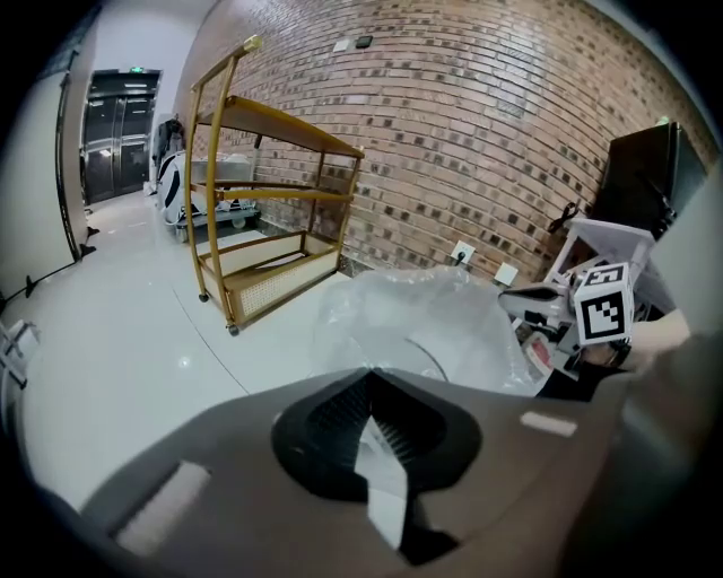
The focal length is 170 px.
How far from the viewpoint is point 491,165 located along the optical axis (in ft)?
1.732

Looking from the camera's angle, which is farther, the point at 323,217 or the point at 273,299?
the point at 323,217

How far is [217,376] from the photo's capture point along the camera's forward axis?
0.365 meters

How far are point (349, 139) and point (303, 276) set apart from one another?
743mm

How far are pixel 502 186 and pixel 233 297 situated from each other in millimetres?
1079

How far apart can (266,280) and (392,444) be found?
58.6cm

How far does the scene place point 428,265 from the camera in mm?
826

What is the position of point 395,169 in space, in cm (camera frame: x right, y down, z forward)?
(14.5, -55.0, 70.5)

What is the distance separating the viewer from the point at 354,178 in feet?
2.481

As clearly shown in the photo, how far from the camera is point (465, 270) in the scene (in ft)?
2.471

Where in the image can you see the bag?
(417, 327)

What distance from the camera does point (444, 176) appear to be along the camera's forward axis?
63.4 cm

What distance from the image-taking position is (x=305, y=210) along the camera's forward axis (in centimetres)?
100.1

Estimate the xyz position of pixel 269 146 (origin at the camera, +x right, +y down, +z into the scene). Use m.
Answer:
(-0.678, -0.998, 0.912)

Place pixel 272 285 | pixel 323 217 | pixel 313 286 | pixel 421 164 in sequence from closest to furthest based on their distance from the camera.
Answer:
pixel 272 285, pixel 421 164, pixel 313 286, pixel 323 217

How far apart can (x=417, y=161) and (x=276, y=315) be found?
899mm

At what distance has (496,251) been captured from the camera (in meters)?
0.659

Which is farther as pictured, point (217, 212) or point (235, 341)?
point (217, 212)
